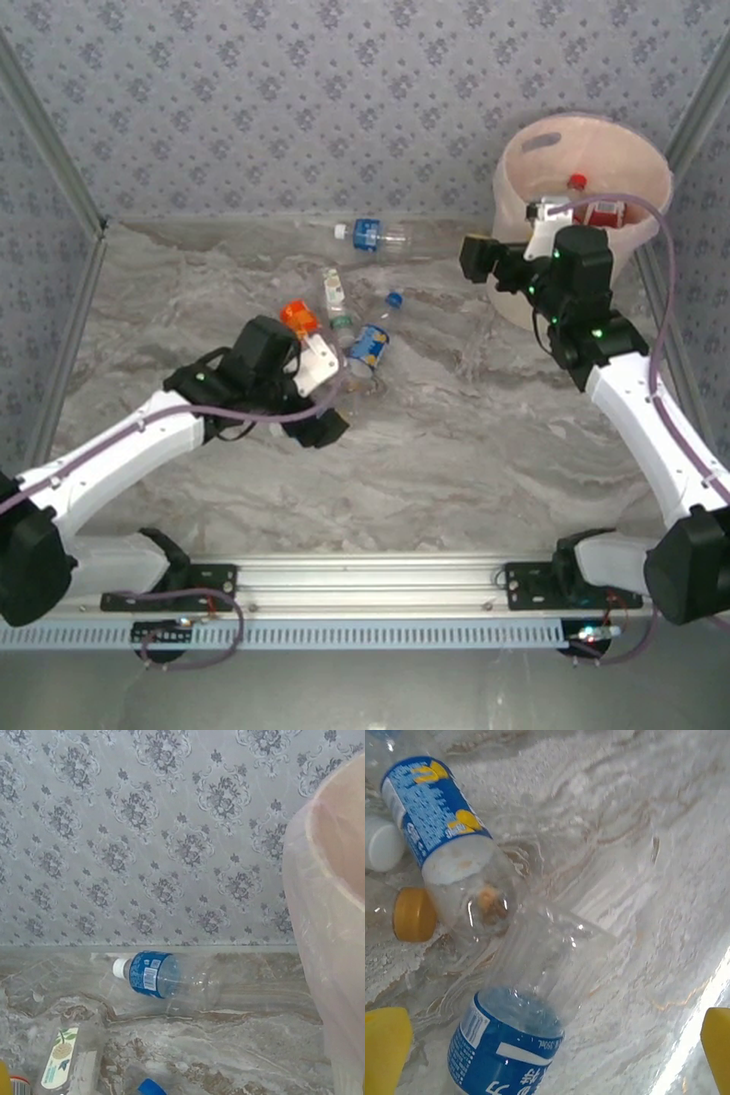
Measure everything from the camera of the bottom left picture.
**Question:** fingers to the bin located at (349, 994) how far
I need it in millimetres. Just the number.
**Answer:** 90

